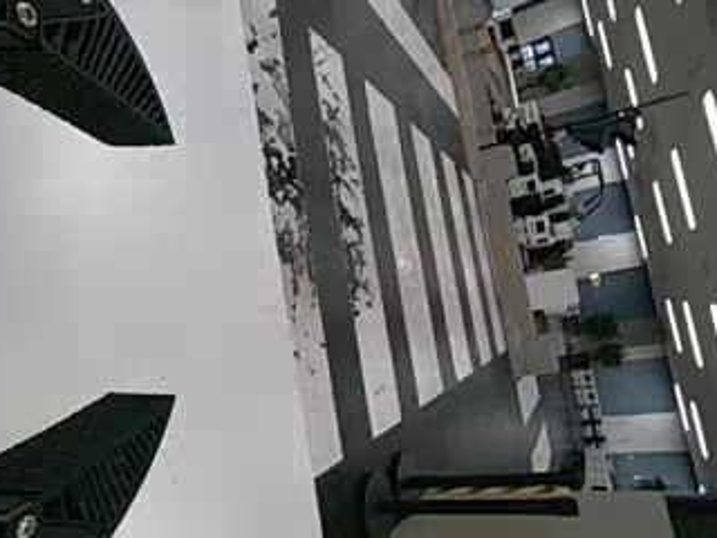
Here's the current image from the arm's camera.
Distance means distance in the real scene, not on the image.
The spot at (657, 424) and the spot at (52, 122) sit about one thousand four hundred fifty-eight centimetres from each other.
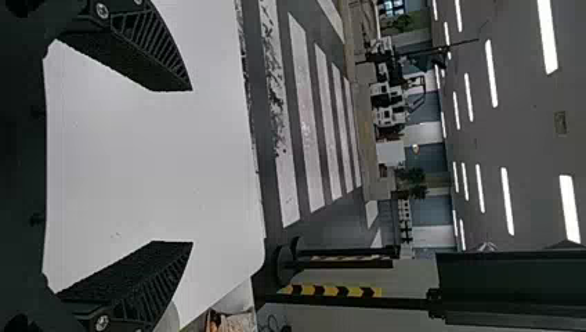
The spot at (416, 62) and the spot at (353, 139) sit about two hundred eight centimetres from each other.
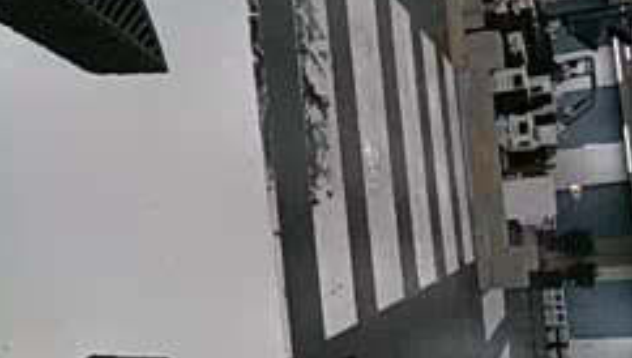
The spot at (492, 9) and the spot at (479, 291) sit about three hundred forty-three centimetres from each other.
